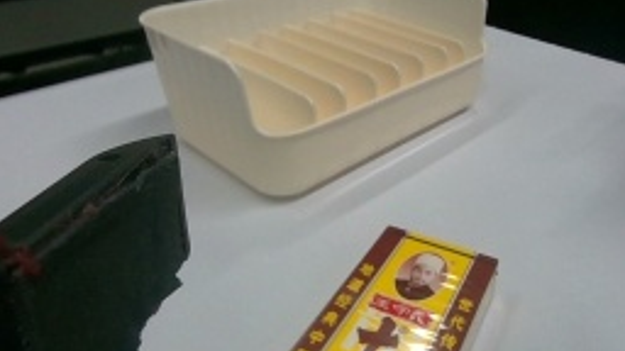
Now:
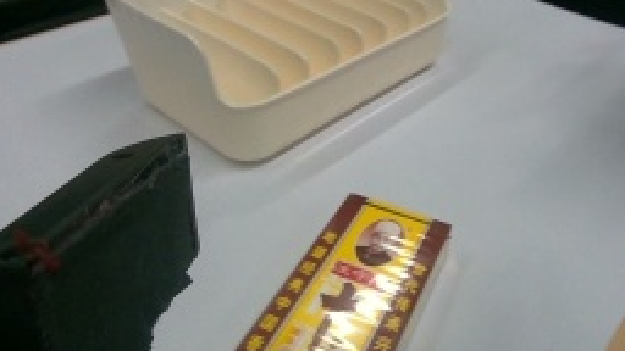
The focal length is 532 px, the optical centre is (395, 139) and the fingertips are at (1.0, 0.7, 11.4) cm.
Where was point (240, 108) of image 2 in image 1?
[275, 137]
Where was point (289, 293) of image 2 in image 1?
[323, 327]
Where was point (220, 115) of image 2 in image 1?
[254, 145]
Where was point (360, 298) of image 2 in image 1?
[400, 334]
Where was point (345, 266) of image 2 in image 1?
[384, 300]
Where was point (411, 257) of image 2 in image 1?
[456, 291]
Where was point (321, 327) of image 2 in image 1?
out of view
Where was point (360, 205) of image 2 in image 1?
[399, 238]
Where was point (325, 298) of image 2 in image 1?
[363, 333]
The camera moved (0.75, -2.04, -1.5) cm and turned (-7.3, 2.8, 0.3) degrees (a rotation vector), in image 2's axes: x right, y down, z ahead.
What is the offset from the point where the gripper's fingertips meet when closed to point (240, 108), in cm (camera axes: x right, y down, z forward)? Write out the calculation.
Match in image 1: (275, 137)
Lens distortion: small
Corrected for the turn = (275, 137) rotated by (7.3, -2.8, -0.3) degrees = (246, 69)
Parallax in y = 69 − 108 = -39 px
Pixels from centre = 69 − 139 = -70 px
Depth = (focal length × move down − pixels from centre × move ahead) / parallax = (532 × (-2.04) − (-70) × (-1.5)) / (-39) = (-1085.28 − 105) / (-39) = -1190.28 / (-39) = 30.5 cm
Right of the camera = (x − centre x) × depth / focal length = (240 − 395) × 30.5 / 532 = -8.9 cm
Down from the camera = (y − centre y) × depth / focal length = (108 − 139) × 30.5 / 532 = -1.8 cm
Offset = (right, down, depth) − fingertips = (-8.9, -1.8, 30.5) − (1.0, 0.7, 11.4) = (-9.9, -2.5, 19.1) cm
Would closing now pinch that exact spot? no
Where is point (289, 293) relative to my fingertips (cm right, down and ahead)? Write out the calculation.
Match in image 1: (323, 327)
Lens distortion: small
Corrected for the turn = (323, 327) rotated by (7.3, -2.8, -0.3) degrees = (300, 255)
Parallax in y = 255 − 293 = -38 px
Pixels from centre = 255 − 139 = 116 px
Depth = (focal length × move down − pixels from centre × move ahead) / parallax = (532 × (-2.04) − 116 × (-1.5)) / (-38) = (-1085.28 − (-174)) / (-38) = -911.28 / (-38) = 24.0 cm
Right of the camera = (x − centre x) × depth / focal length = (289 − 395) × 24.0 / 532 = -4.8 cm
Down from the camera = (y − centre y) × depth / focal length = (293 − 139) × 24.0 / 532 = 6.9 cm
Offset = (right, down, depth) − fingertips = (-4.8, 6.9, 24.0) − (1.0, 0.7, 11.4) = (-5.8, 6.2, 12.6) cm
Would closing now pinch that exact spot? no
